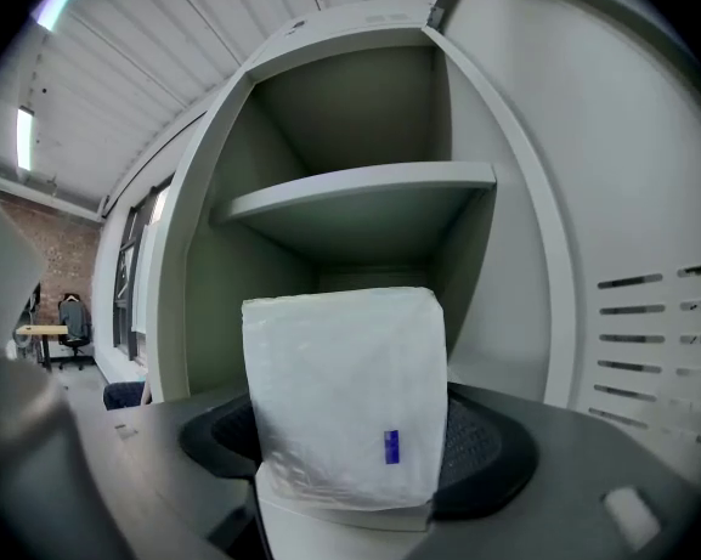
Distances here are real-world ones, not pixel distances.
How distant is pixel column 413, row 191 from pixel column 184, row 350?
23.6 cm
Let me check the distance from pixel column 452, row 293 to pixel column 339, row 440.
24.6 cm
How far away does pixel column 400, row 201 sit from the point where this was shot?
16.3 cm
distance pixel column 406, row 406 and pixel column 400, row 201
16.3 cm
